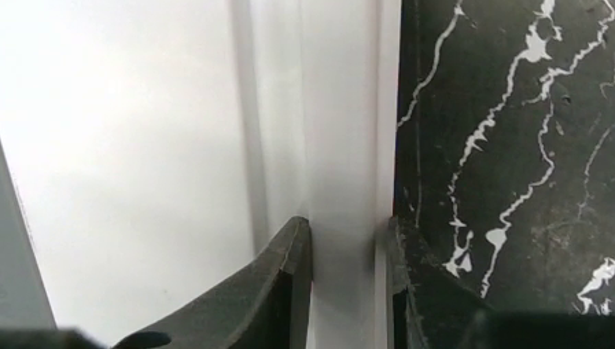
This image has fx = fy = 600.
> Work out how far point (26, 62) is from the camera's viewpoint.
142 mm
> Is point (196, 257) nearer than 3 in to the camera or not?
nope
